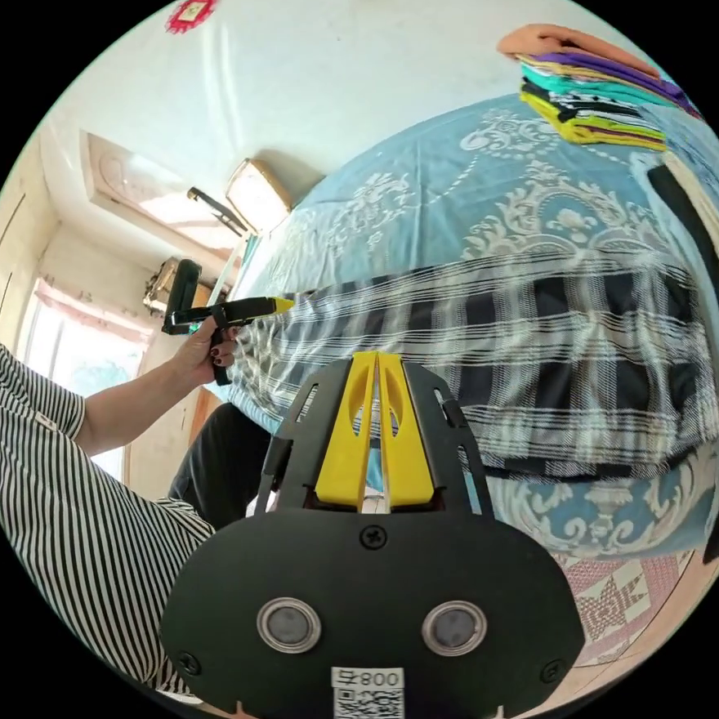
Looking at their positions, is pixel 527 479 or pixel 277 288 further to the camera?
pixel 277 288

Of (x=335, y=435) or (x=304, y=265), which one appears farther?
(x=304, y=265)

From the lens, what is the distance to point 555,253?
0.576 feet

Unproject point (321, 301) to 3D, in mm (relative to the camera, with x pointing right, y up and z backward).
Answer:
(-73, 111, -430)

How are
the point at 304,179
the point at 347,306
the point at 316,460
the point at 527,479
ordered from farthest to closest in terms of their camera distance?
the point at 304,179
the point at 347,306
the point at 527,479
the point at 316,460

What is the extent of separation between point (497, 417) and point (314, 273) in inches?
19.53

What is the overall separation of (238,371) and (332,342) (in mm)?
398

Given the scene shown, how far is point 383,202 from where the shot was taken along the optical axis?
1.477 feet

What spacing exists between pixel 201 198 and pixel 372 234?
4.629 feet

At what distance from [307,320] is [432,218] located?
0.295m

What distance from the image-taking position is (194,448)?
0.468 m

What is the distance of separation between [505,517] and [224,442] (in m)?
0.579

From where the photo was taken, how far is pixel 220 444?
1.587 feet

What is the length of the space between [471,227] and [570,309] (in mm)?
183

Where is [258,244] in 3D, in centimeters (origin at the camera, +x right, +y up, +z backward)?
(-57.0, 64.1, -113.9)

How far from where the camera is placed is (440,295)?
0.845 feet

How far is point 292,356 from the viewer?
0.434 meters

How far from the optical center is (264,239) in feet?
3.593

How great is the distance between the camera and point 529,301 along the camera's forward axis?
0.186m

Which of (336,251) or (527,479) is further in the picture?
(336,251)

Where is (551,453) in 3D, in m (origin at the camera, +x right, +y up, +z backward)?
(0.150, -0.073, -0.132)

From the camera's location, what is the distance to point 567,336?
15.4 centimetres

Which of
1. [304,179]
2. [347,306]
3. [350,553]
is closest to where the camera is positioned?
[350,553]
